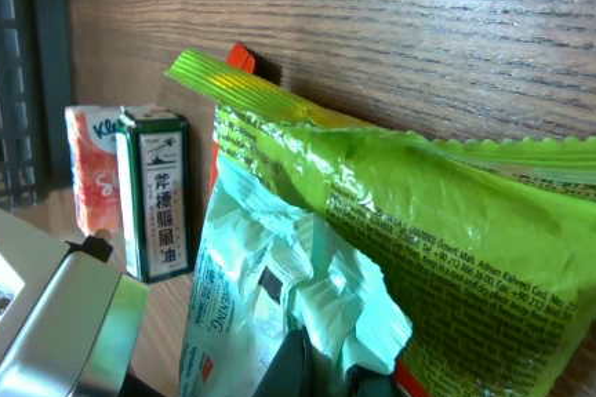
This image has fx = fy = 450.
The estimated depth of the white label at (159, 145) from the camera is 9.5 inches.
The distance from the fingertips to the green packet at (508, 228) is 1.8 inches.
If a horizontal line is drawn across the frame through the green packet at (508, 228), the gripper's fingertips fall below it.
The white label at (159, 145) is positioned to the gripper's left.
